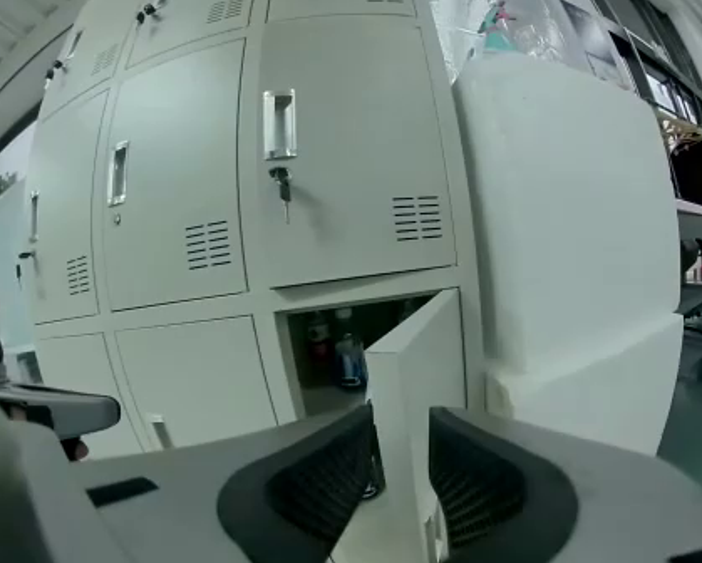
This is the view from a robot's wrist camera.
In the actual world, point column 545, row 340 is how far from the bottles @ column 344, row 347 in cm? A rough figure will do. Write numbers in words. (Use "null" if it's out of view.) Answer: thirty-six centimetres
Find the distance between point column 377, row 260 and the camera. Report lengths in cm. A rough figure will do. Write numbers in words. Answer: thirty-three centimetres
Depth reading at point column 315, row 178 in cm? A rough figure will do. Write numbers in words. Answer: thirty-two centimetres
